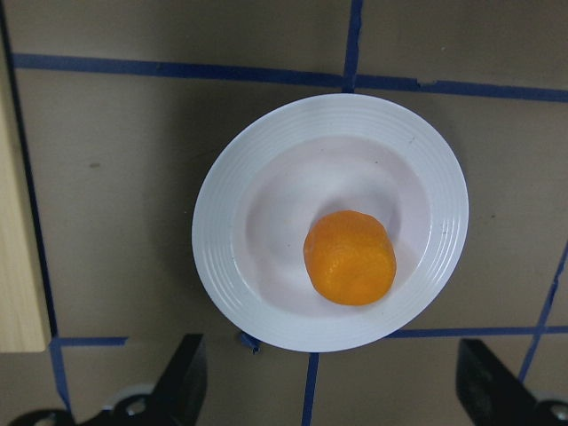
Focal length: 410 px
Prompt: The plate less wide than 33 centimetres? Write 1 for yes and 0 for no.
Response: 1

